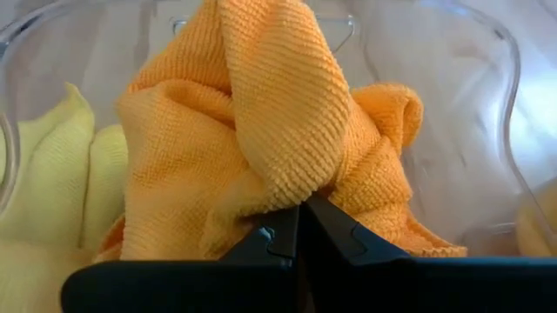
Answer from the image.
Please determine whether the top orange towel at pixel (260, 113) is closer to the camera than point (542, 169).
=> Yes.
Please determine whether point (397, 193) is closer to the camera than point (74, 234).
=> Yes.
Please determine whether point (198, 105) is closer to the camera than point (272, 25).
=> No.
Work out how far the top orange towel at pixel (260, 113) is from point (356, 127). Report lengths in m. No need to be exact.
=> 0.04
